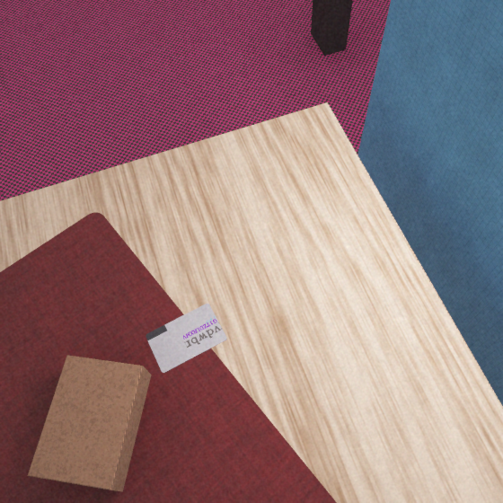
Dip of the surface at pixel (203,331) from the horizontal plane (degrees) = 0°
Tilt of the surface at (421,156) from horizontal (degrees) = 90°
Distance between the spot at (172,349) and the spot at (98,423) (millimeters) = 118 mm
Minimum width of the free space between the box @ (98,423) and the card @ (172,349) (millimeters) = 12 mm
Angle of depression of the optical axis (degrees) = 62°
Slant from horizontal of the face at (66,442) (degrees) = 0°
